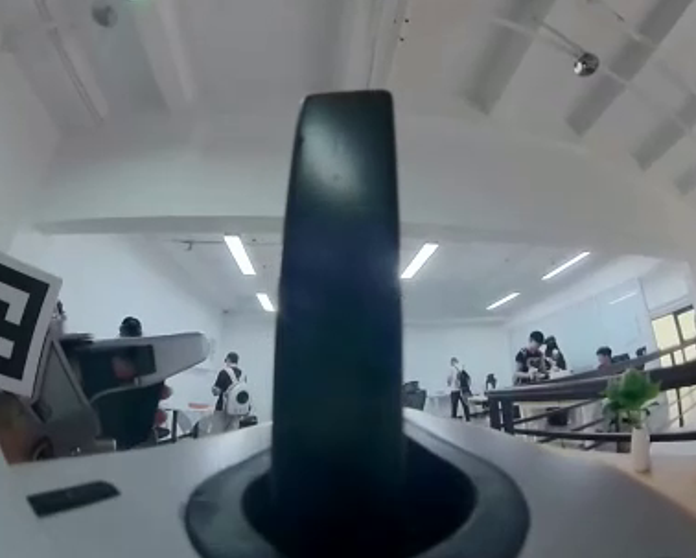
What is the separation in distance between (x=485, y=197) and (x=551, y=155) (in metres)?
1.336

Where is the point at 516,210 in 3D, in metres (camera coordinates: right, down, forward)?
(1.405, -0.569, 2.051)

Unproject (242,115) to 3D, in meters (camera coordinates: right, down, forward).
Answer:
(-0.906, -1.377, 2.066)

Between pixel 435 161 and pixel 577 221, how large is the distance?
153.1cm

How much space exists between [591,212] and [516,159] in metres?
1.010

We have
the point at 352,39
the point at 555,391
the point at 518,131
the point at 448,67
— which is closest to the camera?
the point at 555,391

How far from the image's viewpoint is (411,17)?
64.62 inches

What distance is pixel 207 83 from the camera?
2.017 meters

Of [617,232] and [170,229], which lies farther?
[617,232]

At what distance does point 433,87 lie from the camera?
2243 mm

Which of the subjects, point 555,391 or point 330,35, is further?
point 330,35

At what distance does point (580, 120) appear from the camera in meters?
2.416

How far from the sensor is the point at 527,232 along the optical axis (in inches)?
79.53

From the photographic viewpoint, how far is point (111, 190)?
1.712 m

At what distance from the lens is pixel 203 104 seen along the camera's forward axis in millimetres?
2074

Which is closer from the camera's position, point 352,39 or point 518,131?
point 352,39

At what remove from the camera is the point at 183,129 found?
1957 mm

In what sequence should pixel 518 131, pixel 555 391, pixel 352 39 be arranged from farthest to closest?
pixel 518 131 > pixel 352 39 > pixel 555 391

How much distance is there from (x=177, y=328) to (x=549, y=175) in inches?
235.35

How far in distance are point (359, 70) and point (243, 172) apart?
126.1 cm

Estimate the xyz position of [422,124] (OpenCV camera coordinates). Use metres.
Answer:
(0.663, -1.397, 2.245)

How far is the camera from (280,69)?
78.94 inches

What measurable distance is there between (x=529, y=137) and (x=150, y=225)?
3642mm
